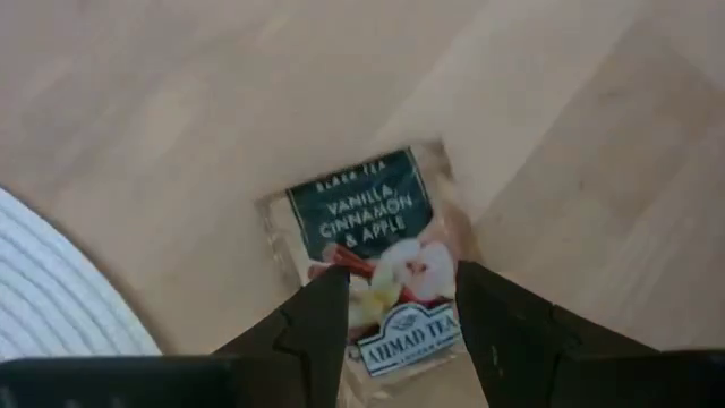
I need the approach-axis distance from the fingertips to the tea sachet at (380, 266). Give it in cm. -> About 0.6 centimetres, forward only.
